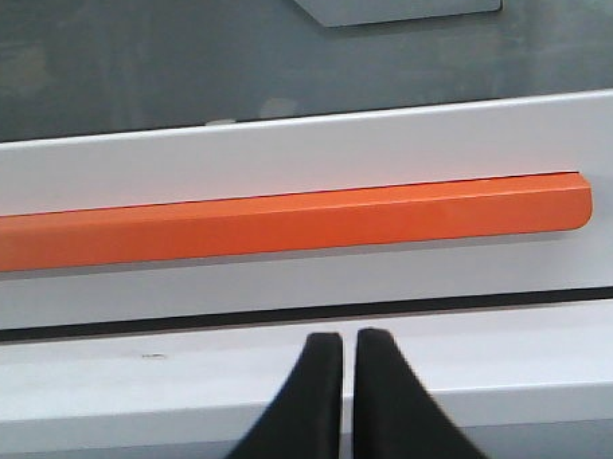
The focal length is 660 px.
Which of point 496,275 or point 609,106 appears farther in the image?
point 496,275

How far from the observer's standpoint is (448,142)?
323mm

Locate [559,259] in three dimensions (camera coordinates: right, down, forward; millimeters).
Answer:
(131, 16, 337)

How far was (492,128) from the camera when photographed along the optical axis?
0.318 meters

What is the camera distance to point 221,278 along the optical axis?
349 millimetres

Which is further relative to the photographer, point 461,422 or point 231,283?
point 231,283

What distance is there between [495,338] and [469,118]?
10.9 centimetres

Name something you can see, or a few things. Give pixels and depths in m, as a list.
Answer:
- orange bar [321,218]: 0.320 m

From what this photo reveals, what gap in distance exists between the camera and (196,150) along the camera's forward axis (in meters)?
0.335

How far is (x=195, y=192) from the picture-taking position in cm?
34.2

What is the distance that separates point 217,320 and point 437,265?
125mm

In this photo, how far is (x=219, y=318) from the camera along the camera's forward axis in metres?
0.371

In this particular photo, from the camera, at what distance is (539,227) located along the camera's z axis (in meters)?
0.313

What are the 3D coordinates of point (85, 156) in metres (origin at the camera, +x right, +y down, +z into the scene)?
(-0.110, -0.037, 0.339)

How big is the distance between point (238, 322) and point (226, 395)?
0.203 feet

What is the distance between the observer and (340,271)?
34.5cm

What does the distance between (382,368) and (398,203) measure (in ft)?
0.718
